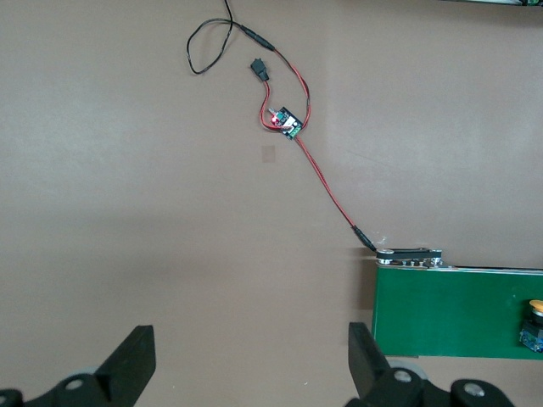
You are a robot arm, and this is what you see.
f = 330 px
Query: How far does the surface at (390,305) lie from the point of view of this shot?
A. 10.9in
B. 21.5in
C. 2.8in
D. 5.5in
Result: B
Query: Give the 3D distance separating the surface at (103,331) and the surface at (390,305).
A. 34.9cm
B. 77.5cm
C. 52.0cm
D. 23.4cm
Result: C
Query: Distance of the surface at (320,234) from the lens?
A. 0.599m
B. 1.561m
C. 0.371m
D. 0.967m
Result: A
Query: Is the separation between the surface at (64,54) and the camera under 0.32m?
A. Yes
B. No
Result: B
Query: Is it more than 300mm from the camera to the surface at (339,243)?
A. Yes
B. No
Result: A
